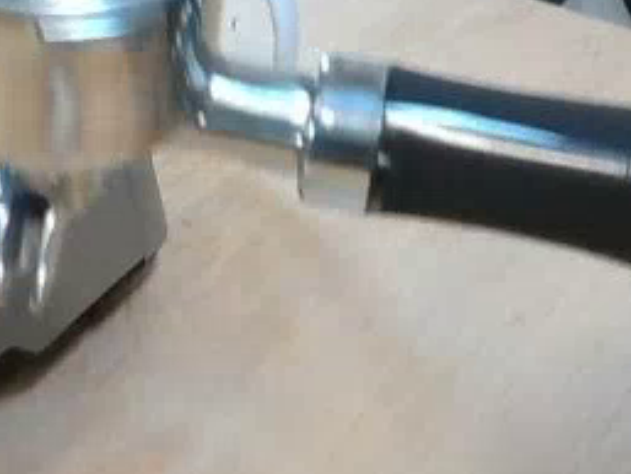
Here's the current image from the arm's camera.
[INFO] distance camera to the spot at pixel x=180, y=168: 542 mm
[INFO] the black-handled silver holder at x=60, y=67 camera distance: 232 mm
[INFO] the spot at pixel x=266, y=256 → the black-handled silver holder at x=60, y=67 length: 278 mm
